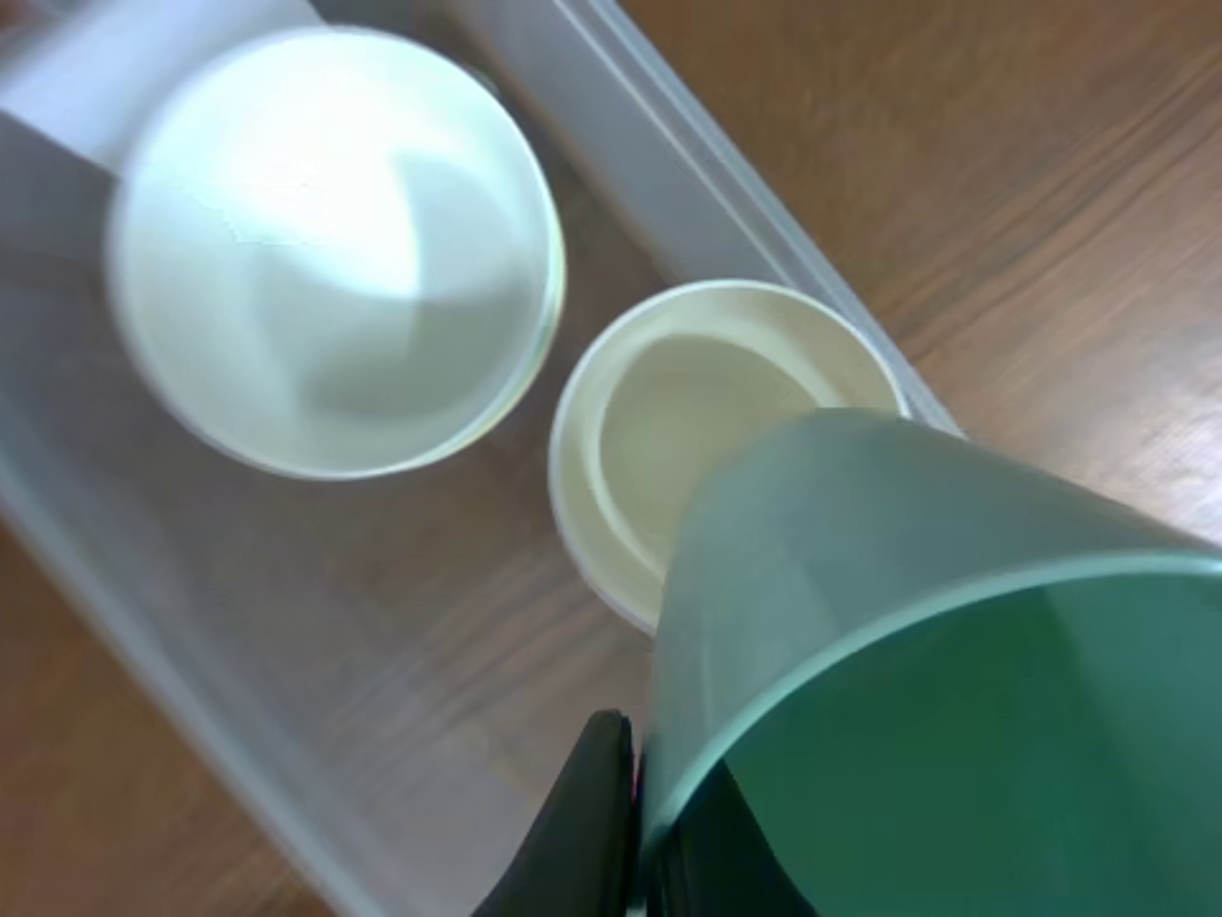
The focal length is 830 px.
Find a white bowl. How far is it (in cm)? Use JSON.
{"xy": [337, 266], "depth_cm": 24.9}
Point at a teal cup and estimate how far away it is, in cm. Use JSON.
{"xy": [1045, 714], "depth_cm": 13.8}
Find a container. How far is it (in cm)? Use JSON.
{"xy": [365, 635], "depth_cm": 29.8}
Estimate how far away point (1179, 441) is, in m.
0.30
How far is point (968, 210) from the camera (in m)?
0.30
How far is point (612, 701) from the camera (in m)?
0.30
